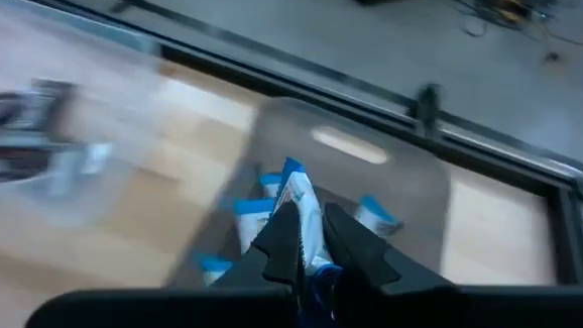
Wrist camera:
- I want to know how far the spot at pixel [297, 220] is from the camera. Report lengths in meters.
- Roughly 0.091 m.
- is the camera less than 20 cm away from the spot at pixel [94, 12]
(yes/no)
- No.
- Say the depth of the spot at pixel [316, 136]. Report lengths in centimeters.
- 24.8 cm.
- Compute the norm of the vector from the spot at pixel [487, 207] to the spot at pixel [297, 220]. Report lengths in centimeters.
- Somewhere around 28.2 cm.
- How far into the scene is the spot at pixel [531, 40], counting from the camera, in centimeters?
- Approximately 213.1 cm.
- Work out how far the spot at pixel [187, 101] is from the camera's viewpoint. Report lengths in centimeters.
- The camera is 32.2 cm from the spot at pixel [187, 101].
